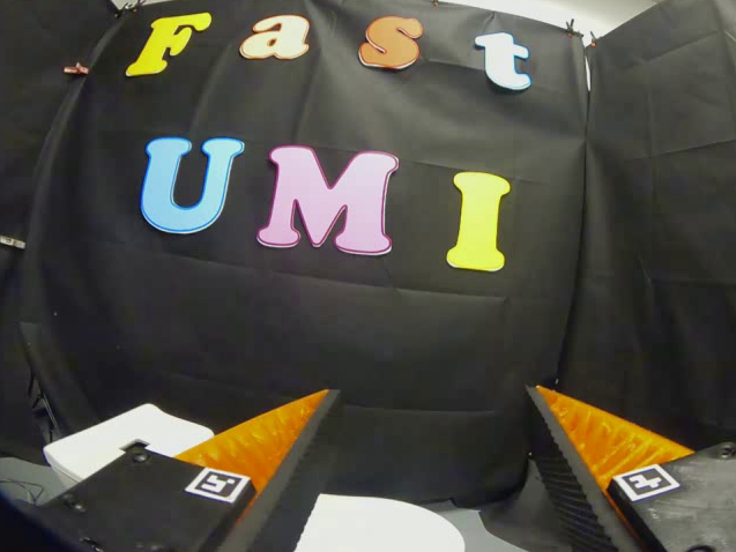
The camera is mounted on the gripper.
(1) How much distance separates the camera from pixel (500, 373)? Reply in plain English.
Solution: The camera is 102.2 centimeters from pixel (500, 373).
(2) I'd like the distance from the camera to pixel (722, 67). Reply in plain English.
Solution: It's 42.6 centimeters away.
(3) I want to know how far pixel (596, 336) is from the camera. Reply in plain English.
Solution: 93.0 centimeters, roughly.
